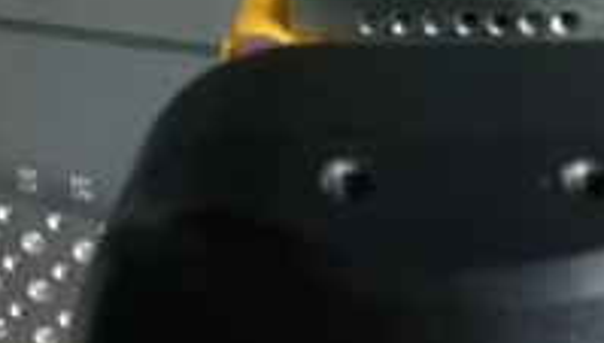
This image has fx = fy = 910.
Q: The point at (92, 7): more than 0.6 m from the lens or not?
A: no
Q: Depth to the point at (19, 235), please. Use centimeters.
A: around 34.6 cm
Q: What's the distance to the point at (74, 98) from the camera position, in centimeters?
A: around 31.3 cm
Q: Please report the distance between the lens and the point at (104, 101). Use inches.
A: around 12.2 in
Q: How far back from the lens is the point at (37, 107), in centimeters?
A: around 32.0 cm
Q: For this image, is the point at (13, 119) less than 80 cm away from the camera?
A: yes
